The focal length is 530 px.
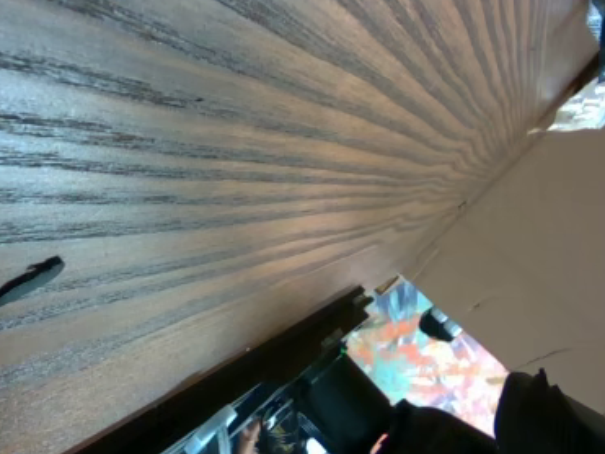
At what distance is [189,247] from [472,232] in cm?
72.7

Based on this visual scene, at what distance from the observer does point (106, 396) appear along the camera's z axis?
0.549 ft

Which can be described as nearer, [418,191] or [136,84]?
[136,84]

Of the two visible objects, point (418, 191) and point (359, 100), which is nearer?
point (359, 100)

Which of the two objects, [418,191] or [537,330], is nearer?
[418,191]

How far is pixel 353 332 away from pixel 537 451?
0.366 metres

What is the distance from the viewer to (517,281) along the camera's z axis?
779 mm

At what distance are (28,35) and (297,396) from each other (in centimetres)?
37.5

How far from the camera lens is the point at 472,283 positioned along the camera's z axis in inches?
31.82

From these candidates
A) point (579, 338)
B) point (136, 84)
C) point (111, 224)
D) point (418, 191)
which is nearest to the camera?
point (136, 84)

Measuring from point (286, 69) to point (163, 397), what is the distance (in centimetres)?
19.3

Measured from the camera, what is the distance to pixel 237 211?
0.129 m

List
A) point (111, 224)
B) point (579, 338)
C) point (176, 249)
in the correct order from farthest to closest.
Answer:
point (579, 338)
point (176, 249)
point (111, 224)

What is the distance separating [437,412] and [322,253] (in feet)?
0.704

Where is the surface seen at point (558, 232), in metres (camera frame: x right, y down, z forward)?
(0.336, 0.007, 0.748)

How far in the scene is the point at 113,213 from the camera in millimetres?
85

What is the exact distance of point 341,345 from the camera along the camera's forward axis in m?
0.419

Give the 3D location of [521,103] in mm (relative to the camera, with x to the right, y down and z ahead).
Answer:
(142, -81, 365)

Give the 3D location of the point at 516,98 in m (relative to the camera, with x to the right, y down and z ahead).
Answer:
(0.124, -0.076, 0.327)

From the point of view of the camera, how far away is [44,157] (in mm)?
63

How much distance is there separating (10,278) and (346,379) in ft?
1.146

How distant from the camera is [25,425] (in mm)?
131

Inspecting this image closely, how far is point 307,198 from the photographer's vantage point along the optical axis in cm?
16.5
